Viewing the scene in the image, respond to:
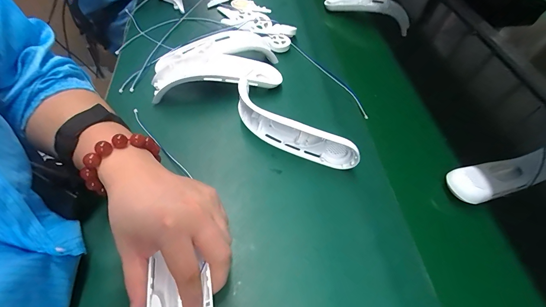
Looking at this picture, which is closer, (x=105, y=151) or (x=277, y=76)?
(x=105, y=151)

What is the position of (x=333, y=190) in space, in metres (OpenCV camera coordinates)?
(0.078, 0.048, 0.355)

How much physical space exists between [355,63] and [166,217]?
1.786ft

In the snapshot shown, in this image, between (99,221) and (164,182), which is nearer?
(164,182)

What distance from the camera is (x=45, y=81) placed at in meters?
0.287

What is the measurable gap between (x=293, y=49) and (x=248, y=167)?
27.5cm

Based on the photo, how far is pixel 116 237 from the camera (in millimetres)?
231

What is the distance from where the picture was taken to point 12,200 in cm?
18.1

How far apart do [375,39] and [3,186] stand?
0.645 m

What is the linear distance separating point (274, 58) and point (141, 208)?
346 millimetres

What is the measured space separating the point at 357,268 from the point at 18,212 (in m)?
0.307

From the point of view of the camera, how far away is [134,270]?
0.736ft

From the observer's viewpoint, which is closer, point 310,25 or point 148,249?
point 148,249

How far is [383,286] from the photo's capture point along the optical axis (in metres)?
0.292

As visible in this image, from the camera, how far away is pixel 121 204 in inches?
9.17

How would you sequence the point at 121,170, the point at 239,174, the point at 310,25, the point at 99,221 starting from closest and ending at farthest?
the point at 121,170 → the point at 99,221 → the point at 239,174 → the point at 310,25

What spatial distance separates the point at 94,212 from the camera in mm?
289

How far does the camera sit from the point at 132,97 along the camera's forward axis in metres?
0.416

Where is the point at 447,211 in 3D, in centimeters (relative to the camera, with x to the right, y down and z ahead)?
(24.0, 8.0, 37.7)

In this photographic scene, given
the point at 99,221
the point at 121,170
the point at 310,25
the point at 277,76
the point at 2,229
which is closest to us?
the point at 2,229

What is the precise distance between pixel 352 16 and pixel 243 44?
33.0 centimetres

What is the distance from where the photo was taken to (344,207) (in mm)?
344

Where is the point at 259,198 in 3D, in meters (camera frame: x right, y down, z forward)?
(-0.017, 0.059, 0.360)
